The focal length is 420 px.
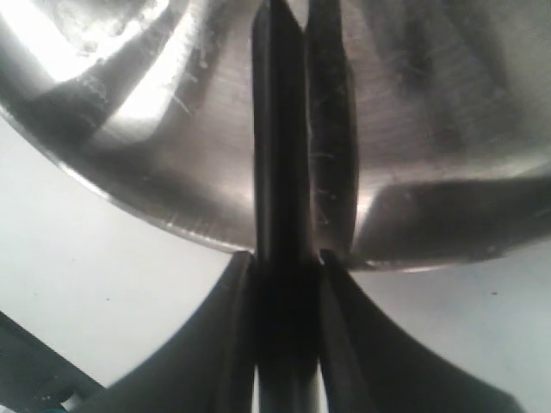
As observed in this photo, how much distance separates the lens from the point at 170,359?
0.067m

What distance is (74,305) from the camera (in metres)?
0.189

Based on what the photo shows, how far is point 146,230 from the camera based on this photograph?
0.162 m

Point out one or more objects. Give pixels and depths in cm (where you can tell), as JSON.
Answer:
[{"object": "knife", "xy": [280, 129], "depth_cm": 10.2}, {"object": "plate", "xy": [173, 155]}]

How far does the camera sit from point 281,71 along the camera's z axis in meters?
0.104

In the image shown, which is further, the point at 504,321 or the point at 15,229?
the point at 15,229

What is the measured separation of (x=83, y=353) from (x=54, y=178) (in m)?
0.086

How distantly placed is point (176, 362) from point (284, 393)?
4.0 cm

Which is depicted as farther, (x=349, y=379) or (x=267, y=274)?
(x=267, y=274)

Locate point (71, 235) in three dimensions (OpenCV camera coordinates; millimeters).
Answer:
(-83, 19, 174)

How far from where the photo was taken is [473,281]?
0.132 meters

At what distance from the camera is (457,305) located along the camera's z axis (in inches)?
5.36

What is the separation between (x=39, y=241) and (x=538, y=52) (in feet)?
0.622

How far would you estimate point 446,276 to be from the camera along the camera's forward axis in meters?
0.134

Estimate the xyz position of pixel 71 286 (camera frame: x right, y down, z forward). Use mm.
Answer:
(-88, 43, 185)

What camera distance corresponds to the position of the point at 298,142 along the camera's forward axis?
0.103m

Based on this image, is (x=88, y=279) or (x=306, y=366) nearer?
(x=306, y=366)

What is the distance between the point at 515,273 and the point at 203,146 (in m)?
0.103
